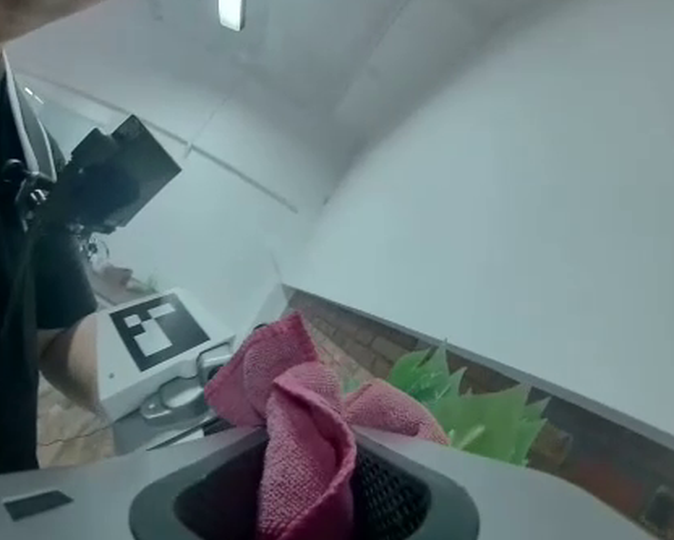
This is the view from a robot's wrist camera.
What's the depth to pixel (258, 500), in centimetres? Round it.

It's roughly 7 centimetres from the lens.

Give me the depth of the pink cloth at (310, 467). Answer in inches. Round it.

3 inches from the camera.

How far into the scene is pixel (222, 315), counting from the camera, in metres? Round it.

Its depth is about 2.24 metres.

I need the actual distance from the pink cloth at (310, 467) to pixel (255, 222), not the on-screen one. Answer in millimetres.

Approximately 2469 millimetres.

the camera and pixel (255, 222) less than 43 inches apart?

No

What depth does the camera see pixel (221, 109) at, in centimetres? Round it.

That's 222 centimetres.

